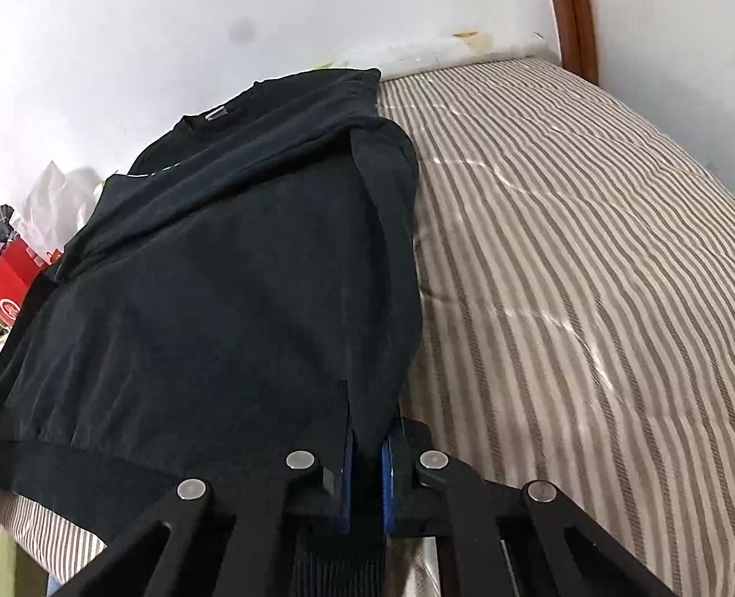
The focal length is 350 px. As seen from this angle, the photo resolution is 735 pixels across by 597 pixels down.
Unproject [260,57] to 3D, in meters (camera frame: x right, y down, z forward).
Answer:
(-0.181, -0.410, 0.475)

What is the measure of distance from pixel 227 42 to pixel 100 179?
1.442ft

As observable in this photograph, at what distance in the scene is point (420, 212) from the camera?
0.226 meters

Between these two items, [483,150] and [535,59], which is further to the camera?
[535,59]

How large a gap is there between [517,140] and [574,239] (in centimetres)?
13.2

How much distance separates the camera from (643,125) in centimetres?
23.4

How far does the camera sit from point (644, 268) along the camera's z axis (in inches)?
5.70

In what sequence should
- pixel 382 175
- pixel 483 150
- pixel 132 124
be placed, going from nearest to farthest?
1. pixel 382 175
2. pixel 483 150
3. pixel 132 124

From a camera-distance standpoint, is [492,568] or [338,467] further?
[338,467]

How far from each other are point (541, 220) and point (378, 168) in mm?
102

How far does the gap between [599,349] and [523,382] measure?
0.039m

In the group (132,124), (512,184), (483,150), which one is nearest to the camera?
(512,184)

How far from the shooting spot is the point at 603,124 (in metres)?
0.248

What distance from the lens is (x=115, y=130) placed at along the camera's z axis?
1.741ft

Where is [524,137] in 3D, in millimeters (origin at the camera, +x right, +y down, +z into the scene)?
(134, -139, 258)

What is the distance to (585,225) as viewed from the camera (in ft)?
0.582

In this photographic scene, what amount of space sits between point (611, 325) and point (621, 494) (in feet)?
0.253

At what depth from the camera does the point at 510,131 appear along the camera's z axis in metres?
0.270

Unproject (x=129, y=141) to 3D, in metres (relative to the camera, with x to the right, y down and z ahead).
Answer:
(-0.493, -0.328, 0.554)

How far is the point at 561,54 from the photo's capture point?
446 mm

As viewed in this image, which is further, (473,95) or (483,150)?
(473,95)

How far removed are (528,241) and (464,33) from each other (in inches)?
18.99

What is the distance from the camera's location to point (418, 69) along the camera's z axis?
1.475 ft
